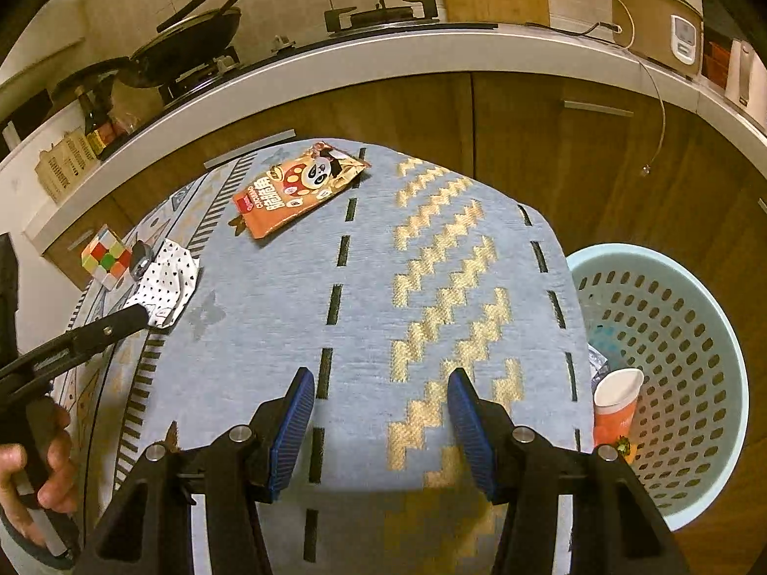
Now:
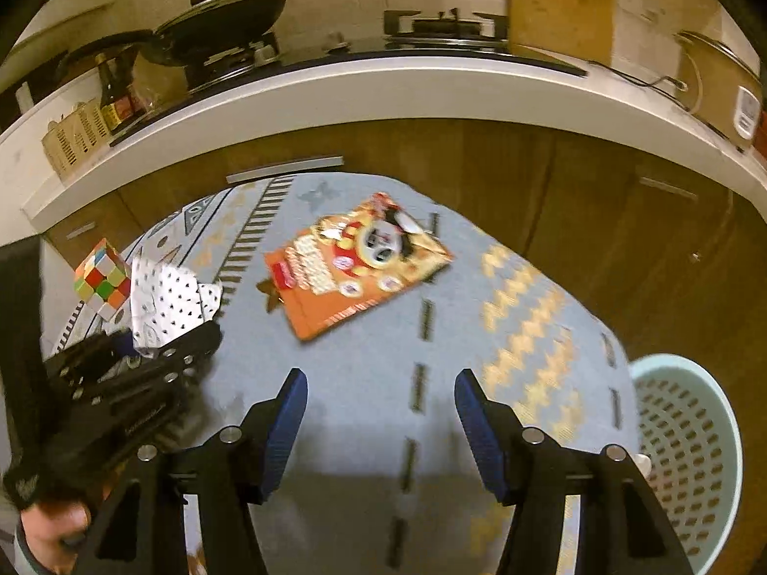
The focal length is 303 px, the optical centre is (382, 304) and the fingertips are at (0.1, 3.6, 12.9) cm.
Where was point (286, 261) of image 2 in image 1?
[247, 195]
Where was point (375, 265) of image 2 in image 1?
[314, 187]
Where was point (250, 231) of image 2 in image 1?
[224, 193]
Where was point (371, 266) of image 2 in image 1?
[311, 188]
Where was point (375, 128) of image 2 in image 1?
[320, 102]
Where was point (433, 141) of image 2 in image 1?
[370, 103]
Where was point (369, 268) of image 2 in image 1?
[310, 189]
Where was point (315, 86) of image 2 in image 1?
[269, 74]
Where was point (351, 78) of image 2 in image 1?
[297, 63]
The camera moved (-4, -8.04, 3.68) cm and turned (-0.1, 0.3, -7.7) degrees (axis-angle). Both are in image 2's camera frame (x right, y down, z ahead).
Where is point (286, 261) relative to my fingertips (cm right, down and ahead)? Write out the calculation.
In image 1: (247, 195)
Lens distortion: too large to triangulate
Depth by eye ≈ 19.4 cm
Right of the camera ≈ -6.5 cm
Down from the camera ≈ -2.8 cm
From the fingertips = (right, down, depth) − fingertips = (-6.5, -2.8, 19.4) − (0.1, 3.6, 12.9) = (-6.6, -6.4, 6.5) cm
Between the fingers? no
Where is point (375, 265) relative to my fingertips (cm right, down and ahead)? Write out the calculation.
In image 1: (314, 187)
Lens distortion: too large to triangulate
Depth by eye ≈ 19.2 cm
Right of the camera = (x − centre x) × depth ÷ focal length = (375 − 382) × 19.2 ÷ 303 = -0.4 cm
Down from the camera = (y − centre y) × depth ÷ focal length = (265 − 304) × 19.2 ÷ 303 = -2.5 cm
From the fingertips = (right, down, depth) − fingertips = (-0.4, -2.5, 19.2) − (0.1, 3.6, 12.9) = (-0.5, -6.1, 6.3) cm
Between the fingers? no
